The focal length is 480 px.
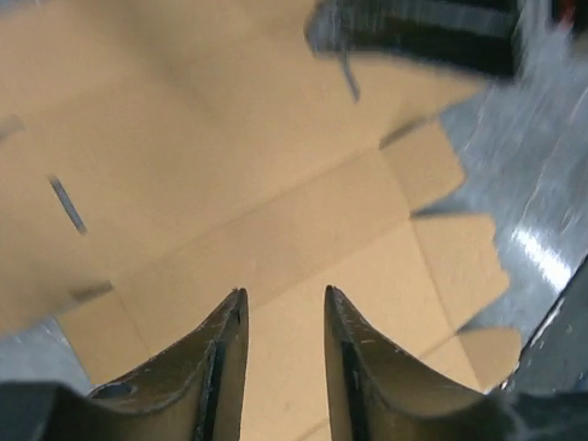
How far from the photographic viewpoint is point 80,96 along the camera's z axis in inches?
9.58

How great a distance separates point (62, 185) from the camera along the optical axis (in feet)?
0.793

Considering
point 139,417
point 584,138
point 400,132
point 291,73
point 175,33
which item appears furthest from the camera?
point 584,138

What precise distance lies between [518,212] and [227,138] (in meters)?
0.212

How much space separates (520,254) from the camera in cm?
33.9

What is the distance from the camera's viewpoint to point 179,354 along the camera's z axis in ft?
0.304

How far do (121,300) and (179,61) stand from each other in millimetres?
133

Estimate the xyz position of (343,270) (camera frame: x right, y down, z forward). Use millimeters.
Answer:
(30, 31, 292)

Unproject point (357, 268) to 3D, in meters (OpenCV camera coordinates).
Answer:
(0.040, 0.030, 0.295)

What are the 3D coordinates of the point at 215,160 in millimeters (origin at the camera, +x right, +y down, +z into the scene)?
(-44, -33, 266)

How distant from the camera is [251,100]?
0.272 m

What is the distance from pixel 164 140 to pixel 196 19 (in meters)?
0.068

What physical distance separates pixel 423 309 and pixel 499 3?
0.219m

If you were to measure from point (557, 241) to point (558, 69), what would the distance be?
0.124 meters

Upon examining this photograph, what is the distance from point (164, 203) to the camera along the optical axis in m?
0.258

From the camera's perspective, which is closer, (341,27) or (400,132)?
(341,27)

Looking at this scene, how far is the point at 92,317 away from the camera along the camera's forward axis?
0.248 meters

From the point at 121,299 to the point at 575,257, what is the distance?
32.3 centimetres

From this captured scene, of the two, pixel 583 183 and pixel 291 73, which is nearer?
pixel 291 73

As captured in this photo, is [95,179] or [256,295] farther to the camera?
[256,295]

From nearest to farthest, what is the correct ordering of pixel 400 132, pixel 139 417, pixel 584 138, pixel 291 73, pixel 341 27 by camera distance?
1. pixel 139 417
2. pixel 341 27
3. pixel 291 73
4. pixel 400 132
5. pixel 584 138

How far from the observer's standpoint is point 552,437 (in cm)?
3.1

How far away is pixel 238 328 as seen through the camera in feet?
0.355
